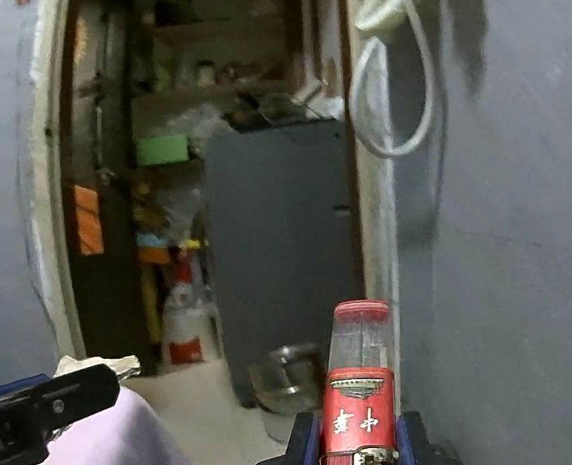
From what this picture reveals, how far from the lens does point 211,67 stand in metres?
2.08

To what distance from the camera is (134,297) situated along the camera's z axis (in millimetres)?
1589

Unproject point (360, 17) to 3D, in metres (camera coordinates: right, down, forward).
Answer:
(0.127, -0.430, 0.740)

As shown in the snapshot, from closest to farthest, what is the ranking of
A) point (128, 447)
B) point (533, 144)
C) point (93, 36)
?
point (128, 447), point (533, 144), point (93, 36)

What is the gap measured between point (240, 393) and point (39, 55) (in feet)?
3.65

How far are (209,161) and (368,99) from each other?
1.679 feet

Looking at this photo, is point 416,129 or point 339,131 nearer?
point 416,129

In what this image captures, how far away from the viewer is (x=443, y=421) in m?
0.85

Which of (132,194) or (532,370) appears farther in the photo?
(132,194)

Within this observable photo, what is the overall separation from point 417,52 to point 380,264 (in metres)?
0.47

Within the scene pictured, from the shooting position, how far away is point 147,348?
1624 mm

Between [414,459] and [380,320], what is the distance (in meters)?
0.07

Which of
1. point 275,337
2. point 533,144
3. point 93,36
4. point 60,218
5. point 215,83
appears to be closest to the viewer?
point 533,144

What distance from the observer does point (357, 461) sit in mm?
104

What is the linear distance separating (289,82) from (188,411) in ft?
5.36

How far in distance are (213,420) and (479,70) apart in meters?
1.19

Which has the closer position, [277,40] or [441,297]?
[441,297]

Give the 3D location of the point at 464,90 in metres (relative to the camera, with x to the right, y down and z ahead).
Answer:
(0.319, -0.279, 0.705)

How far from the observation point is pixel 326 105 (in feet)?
4.95

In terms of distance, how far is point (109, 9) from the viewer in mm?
1523

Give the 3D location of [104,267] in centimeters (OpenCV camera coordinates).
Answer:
(-73.1, 10.9, 156.7)

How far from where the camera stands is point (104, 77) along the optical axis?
1536 mm

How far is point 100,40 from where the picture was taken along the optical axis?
1.52 m
